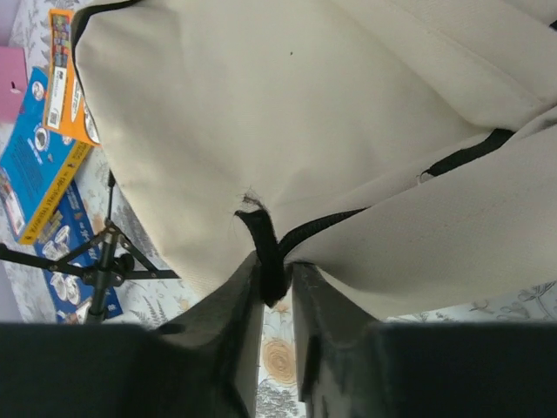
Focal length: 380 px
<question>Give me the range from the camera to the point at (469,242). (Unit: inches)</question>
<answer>5.1 in</answer>
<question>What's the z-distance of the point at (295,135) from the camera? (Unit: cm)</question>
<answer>24.1 cm</answer>
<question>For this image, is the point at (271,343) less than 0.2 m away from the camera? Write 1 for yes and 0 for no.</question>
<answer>0</answer>
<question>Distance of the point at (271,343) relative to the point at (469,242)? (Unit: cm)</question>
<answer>23.3 cm</answer>
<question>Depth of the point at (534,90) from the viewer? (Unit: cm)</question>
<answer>14.9 cm</answer>
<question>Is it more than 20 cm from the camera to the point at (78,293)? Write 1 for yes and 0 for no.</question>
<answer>1</answer>
